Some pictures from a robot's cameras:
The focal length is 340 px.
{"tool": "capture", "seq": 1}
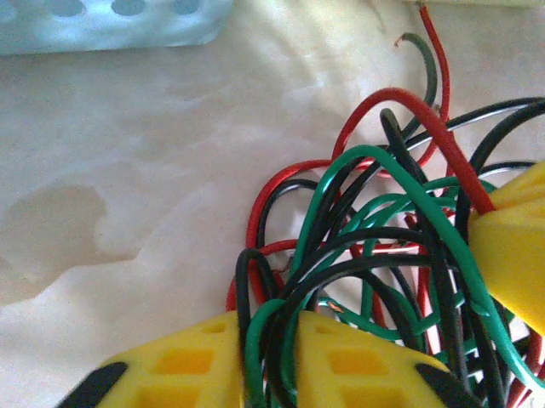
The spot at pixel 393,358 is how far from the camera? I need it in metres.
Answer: ~0.066 m
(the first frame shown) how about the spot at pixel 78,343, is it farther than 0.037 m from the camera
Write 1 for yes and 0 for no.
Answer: 1
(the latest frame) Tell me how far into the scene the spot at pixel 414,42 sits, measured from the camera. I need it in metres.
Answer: ~0.156 m
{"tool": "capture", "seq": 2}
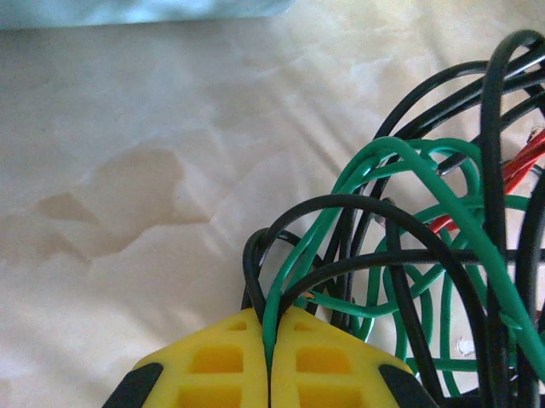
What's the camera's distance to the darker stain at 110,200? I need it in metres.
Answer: ~0.095 m
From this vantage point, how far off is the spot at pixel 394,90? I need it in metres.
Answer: ~0.128 m
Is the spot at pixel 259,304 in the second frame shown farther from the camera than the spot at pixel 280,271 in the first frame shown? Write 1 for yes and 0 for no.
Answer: 0
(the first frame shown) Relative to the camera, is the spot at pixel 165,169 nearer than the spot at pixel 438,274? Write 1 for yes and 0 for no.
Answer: 0
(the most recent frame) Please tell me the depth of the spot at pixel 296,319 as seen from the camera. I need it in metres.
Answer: ~0.085 m
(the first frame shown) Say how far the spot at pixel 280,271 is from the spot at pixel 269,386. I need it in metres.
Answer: ~0.037 m
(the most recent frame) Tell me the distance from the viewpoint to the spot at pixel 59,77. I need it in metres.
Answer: ~0.095 m
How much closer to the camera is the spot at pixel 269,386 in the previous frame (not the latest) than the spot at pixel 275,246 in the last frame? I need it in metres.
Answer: 0.022 m
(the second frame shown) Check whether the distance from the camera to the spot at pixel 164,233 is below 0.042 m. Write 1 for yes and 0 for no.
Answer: 0
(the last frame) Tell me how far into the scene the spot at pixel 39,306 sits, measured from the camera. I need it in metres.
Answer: ~0.087 m
